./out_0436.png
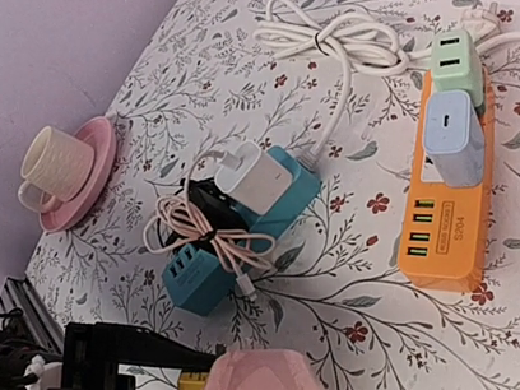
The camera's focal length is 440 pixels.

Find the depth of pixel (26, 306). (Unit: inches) ~24.3 inches
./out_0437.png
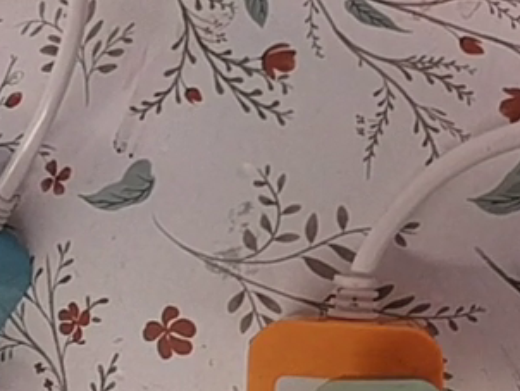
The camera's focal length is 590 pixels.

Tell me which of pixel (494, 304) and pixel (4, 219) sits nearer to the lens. pixel (494, 304)
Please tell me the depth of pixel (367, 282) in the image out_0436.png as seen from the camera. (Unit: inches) ~11.5 inches
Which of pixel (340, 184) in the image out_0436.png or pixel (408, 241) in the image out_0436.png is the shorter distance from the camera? pixel (408, 241) in the image out_0436.png
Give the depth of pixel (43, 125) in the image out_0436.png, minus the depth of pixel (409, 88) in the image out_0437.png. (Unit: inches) 21.1 inches
